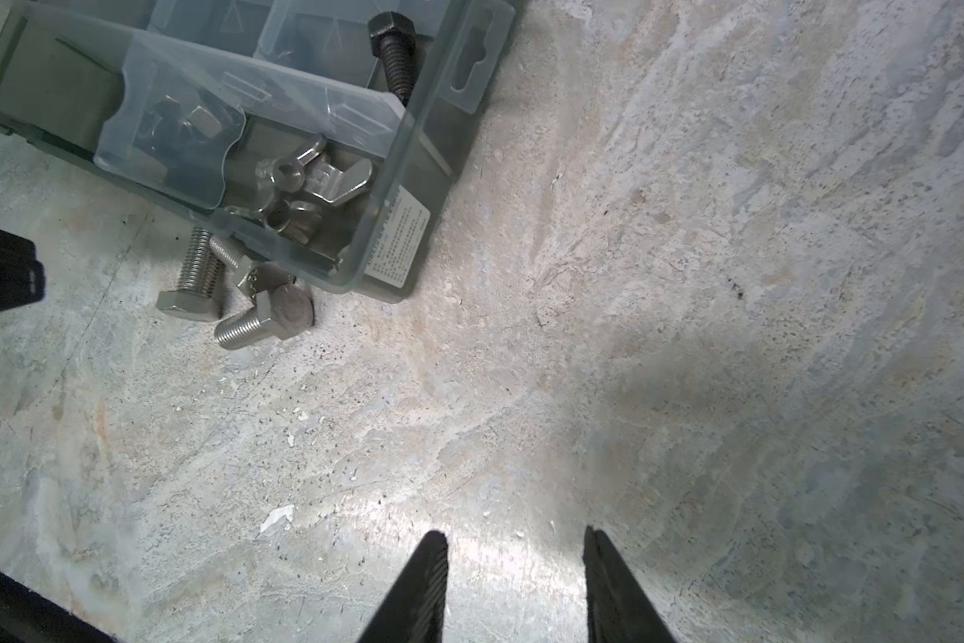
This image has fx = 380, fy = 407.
To be placed on the black bolt, does the white label have to go down or up in the frame?
(A) up (B) down
(A) up
Should the black bolt go down or up in the frame in order to reach the silver screw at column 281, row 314?
(A) up (B) down
(B) down
Would moving the silver screw left or right bring it to the horizontal centre of the image?
(A) right (B) left
(A) right
